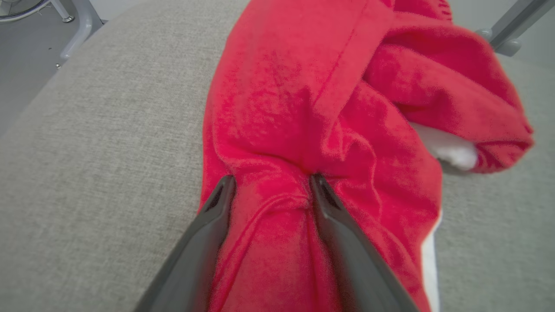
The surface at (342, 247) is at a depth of 71 millimetres.
